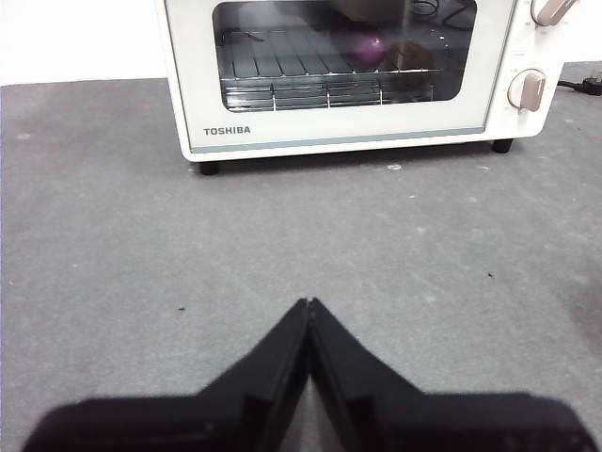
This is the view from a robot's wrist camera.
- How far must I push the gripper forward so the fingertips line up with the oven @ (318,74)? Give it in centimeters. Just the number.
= 29.6
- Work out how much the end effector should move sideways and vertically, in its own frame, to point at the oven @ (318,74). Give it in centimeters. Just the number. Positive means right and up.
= [0.8, 6.4]
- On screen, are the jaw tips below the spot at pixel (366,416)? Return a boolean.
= False
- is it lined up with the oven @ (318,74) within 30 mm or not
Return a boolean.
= False
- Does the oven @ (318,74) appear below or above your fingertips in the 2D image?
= Above
